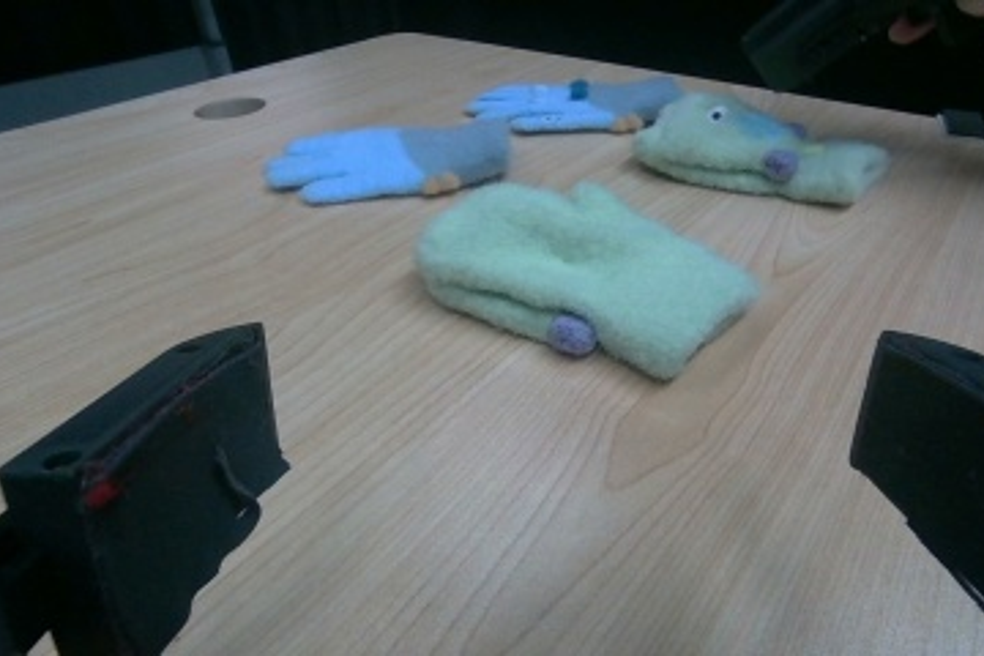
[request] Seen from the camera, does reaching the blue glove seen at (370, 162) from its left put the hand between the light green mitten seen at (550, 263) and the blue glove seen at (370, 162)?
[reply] no
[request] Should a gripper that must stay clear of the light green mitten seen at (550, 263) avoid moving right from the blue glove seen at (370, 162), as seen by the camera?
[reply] yes
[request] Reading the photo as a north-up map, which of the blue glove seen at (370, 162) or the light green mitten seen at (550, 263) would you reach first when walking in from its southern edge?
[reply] the light green mitten
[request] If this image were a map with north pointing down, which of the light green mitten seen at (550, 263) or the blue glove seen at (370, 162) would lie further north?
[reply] the light green mitten
